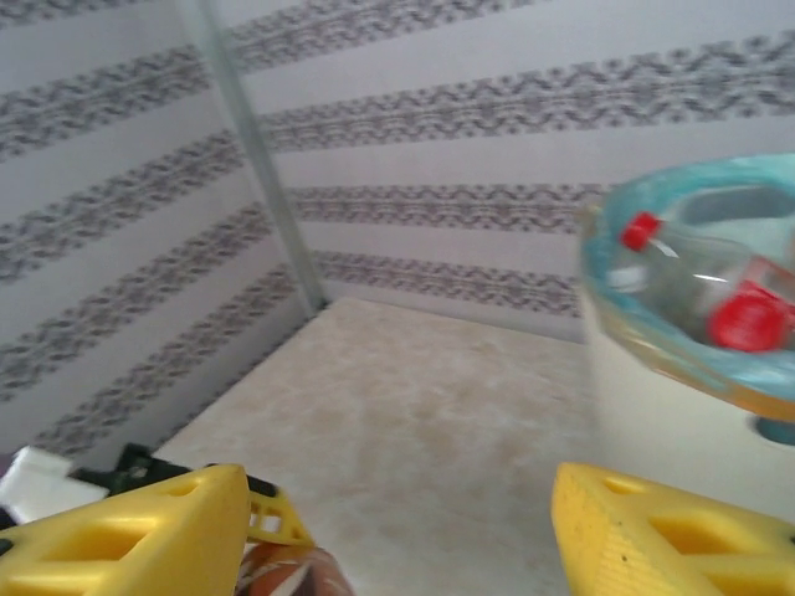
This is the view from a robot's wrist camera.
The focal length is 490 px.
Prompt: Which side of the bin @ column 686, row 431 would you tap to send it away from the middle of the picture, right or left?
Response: left

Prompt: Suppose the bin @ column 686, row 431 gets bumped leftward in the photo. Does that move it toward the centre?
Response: yes

